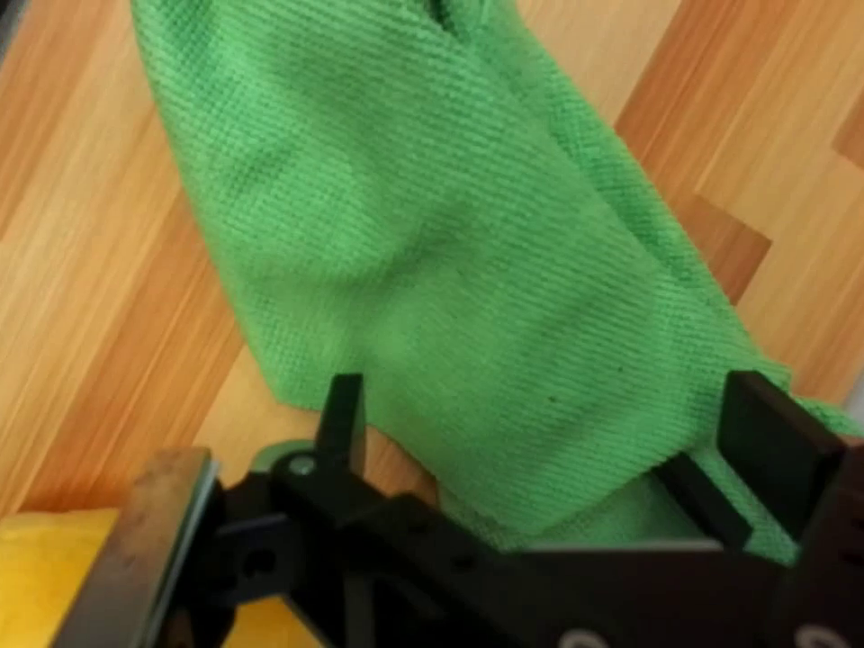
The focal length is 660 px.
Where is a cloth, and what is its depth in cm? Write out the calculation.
Position in the image: (454, 253)
Opposite edges: (290, 402), (630, 157)
Size in pixels = √((630 - 290)² + (402 - 157)²) = 419 px
Actual size ≈ 10.5 cm
Depth = focal length × actual size / size in pixels = 660 × 10.5 / 419 = 16.5 cm
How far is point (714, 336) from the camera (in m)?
0.166
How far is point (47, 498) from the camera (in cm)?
16.7
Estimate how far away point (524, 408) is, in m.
0.161
